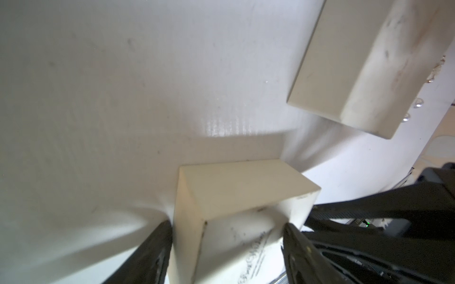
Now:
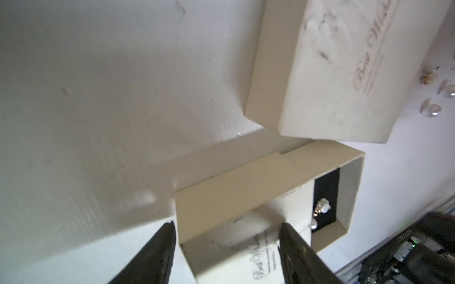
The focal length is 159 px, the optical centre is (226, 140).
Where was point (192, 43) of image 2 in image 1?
[266, 17]
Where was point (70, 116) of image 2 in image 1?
[129, 76]
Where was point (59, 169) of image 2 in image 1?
[103, 142]
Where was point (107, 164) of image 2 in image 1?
[156, 140]
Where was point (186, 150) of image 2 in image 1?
[233, 132]
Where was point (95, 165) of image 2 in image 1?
[144, 141]
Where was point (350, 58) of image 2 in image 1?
[398, 60]
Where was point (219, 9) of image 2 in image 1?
out of view
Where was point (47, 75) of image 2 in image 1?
[112, 18]
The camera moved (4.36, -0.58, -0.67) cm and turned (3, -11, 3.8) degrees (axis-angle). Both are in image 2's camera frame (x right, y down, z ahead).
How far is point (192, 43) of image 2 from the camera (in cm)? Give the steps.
Same point in image 1: (266, 17)
Lens distortion: small, but non-square pixels can throw off triangulation
Depth by eye ≈ 7.5 cm
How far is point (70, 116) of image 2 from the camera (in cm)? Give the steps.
Same point in image 1: (129, 76)
Lens distortion: small
Corrected for the turn = (129, 76) rotated by (-3, 11, -3.8) degrees = (165, 96)
Shift in x = 165 - 70 = 95 px
Pixels from centre = 165 - 226 = -61 px
Depth = (focal length × move right - pixels from centre × move ahead) / shift = (159 × 4.36 - (-61) × (-0.67)) / 95 = (693.24 - 40.87) / 95 = 652.37 / 95 = 6.9 cm
